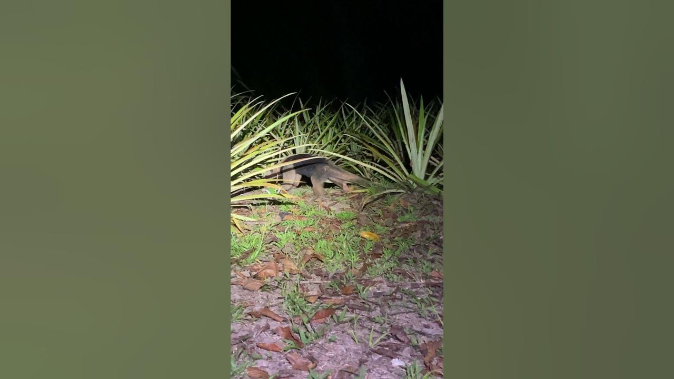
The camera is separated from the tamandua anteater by 4.7 meters.
